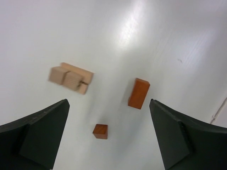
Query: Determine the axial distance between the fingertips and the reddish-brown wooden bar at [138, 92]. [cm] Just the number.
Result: 9.6
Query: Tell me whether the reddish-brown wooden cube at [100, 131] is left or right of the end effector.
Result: left
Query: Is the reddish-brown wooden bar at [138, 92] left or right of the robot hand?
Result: right
